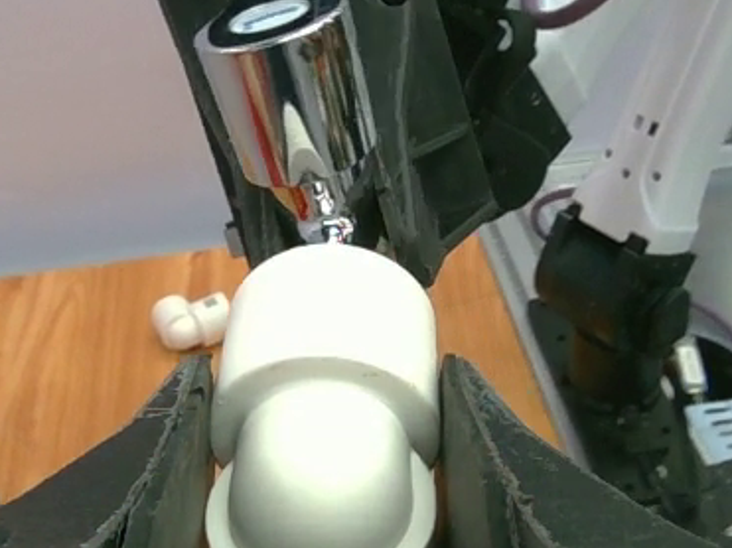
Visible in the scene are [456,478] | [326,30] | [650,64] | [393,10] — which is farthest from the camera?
[650,64]

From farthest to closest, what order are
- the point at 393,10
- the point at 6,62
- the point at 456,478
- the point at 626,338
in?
1. the point at 6,62
2. the point at 626,338
3. the point at 393,10
4. the point at 456,478

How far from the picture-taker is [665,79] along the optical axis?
474 millimetres

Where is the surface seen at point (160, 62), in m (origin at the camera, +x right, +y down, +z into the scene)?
(-0.179, -0.185, 0.738)

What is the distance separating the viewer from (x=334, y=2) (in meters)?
0.161

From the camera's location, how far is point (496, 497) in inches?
3.58

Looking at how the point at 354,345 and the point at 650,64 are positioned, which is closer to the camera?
the point at 354,345

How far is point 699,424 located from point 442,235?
0.436 meters

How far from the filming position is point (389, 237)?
172 millimetres

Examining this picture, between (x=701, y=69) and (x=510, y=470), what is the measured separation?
0.420 meters

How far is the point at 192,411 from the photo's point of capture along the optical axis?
4.59 inches

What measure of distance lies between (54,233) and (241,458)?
768 millimetres

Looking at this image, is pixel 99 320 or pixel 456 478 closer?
pixel 456 478

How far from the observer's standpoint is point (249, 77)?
0.155 m

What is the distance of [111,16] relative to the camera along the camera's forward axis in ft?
2.319

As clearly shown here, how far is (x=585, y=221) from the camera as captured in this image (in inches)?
20.71

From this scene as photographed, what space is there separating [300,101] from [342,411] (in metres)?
0.063

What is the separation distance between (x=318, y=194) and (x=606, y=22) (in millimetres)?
251

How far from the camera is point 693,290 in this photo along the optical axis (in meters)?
0.700

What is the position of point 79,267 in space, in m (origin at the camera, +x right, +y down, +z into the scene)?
(-0.266, -0.006, 0.784)

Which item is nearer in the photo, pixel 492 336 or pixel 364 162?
pixel 364 162

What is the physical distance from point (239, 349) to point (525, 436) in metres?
0.046

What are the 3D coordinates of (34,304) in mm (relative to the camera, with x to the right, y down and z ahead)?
(-294, 27, 746)
